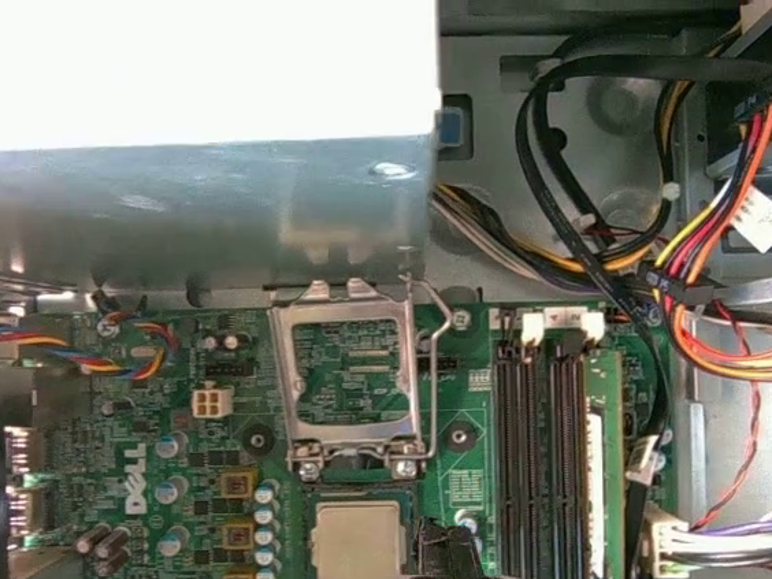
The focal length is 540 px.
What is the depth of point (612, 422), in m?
0.171
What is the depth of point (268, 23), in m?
0.063
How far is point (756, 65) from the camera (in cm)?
14.8
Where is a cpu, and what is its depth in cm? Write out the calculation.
Location: (355, 544)
Endpoints: (312, 545), (404, 545)
Apparent size = 404 - 312 = 92 px
Real size: about 3.4 cm
Distance from the camera = focal length * real size / apparent size = 540 * 3.4 / 92 = 20.0 cm
